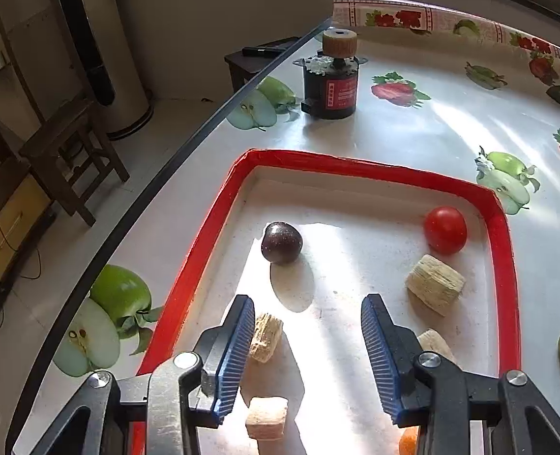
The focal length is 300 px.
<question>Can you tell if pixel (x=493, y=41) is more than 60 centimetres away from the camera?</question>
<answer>no</answer>
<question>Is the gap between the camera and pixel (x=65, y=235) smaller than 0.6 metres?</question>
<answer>no</answer>
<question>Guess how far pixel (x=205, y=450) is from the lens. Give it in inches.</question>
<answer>5.4 inches</answer>
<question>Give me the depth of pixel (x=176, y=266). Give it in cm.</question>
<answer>20.7 centimetres</answer>
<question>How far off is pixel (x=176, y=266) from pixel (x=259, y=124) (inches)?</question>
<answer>6.5 inches</answer>
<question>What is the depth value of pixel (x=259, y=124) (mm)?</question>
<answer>292 millimetres</answer>
